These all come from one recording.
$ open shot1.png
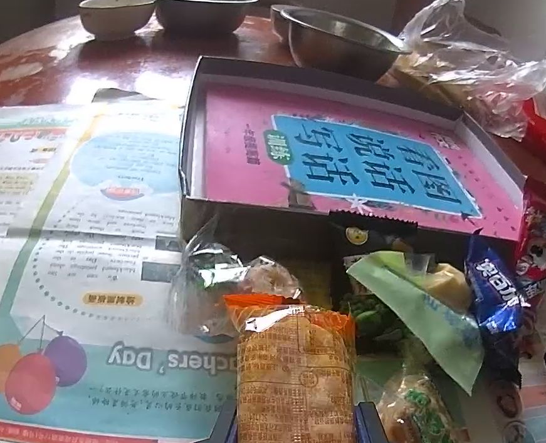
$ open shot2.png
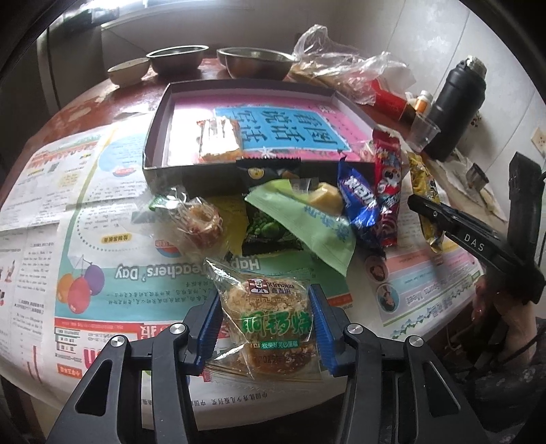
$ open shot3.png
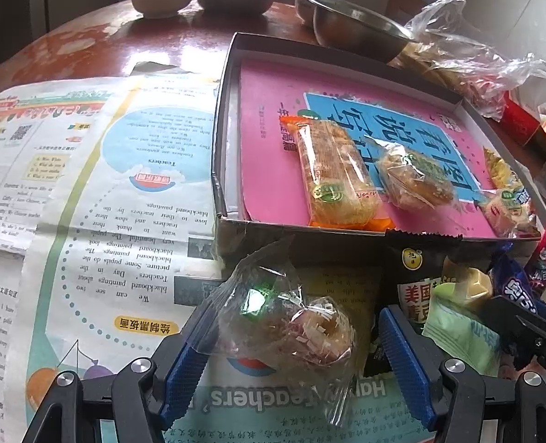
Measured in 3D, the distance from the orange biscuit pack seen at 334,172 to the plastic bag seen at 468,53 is 0.374 m.
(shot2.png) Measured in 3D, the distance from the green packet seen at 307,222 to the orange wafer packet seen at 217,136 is 0.114 m.
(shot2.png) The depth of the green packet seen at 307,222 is 0.133 m.
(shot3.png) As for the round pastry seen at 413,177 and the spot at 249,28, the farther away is the spot at 249,28.
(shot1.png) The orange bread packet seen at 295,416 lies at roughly 0.097 m from the camera.
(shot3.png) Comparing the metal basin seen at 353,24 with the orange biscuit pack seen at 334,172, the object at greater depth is the metal basin.
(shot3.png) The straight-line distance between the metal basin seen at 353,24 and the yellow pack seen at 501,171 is 0.244 m.
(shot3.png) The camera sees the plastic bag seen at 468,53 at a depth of 0.293 m.
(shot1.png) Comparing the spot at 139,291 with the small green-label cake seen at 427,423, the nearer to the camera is the small green-label cake seen at 427,423.
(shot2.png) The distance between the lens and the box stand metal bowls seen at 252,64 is 0.303 m.
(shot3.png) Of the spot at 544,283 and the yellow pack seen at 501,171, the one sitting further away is the yellow pack seen at 501,171.
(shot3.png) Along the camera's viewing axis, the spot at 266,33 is 0.360 m out.
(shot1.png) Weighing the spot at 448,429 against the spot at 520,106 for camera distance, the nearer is the spot at 448,429.
